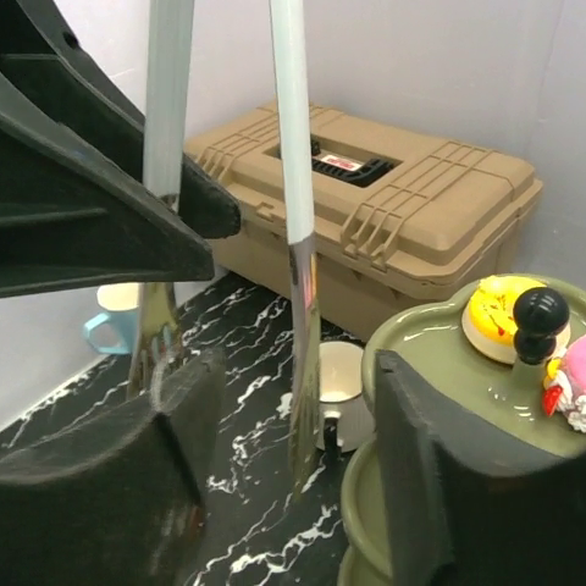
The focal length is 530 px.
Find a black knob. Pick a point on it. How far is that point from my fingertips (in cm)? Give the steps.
Where the fingertips would meet: pixel (295, 361), depth ≈ 14.9 cm
Black knob: pixel (543, 308), depth ≈ 28.1 cm
Forward = object depth − fingertip depth = 28.1 − 14.9 = 13.2 cm
Right of the fingertips ≈ 12.5 cm
Down from the fingertips ≈ -1.2 cm
Distance = √(forward² + right² + down²) = √(13.2² + 12.5² + (-1.2)²) = 18.2 cm
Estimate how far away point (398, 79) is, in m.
0.745
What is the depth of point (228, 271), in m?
0.854
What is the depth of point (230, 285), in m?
0.830
